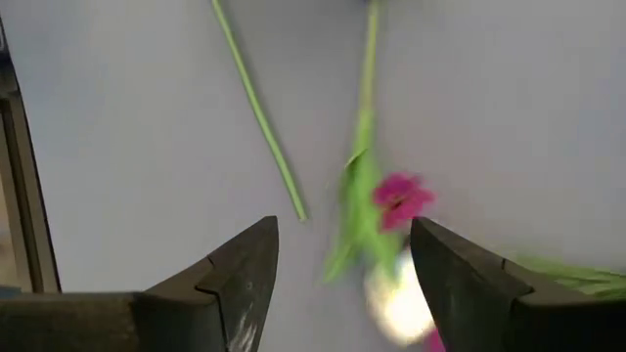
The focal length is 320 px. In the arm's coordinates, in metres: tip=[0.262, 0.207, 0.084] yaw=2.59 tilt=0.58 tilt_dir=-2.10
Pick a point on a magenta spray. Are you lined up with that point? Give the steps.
Magenta spray: at (401, 196)
Where the gripper would land: (336, 238)
Error right in the image ≈ 0.041 m
Error up in the image ≈ 0.027 m
Image right, in the arm's axes = (cos(yaw), sin(yaw)) = (cos(2.59), sin(2.59)) = (-0.852, 0.524)
Image up, in the arm's axes = (-sin(yaw), cos(yaw)) = (-0.524, -0.852)
Move = error right × image right + error up × image up = 0.041 × (-0.852, 0.524) + 0.027 × (-0.524, -0.852) = (-0.049, -0.002) m
Goal = tip + move = (0.262, 0.207) + (-0.049, -0.002) = (0.213, 0.205) m
Length of the move = √((-0.049)² + (-0.002)²) = 0.049 m
Lined up (within 0.02 m)? 0.049 ≥ 0.02, so no
